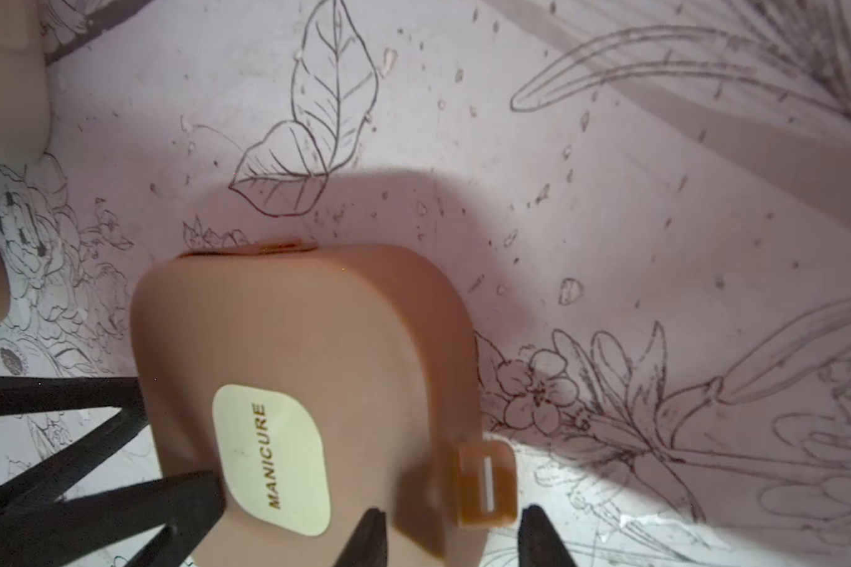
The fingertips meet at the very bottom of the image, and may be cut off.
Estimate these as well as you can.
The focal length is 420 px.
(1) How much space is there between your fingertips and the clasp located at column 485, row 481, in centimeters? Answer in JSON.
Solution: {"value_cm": 1.3}
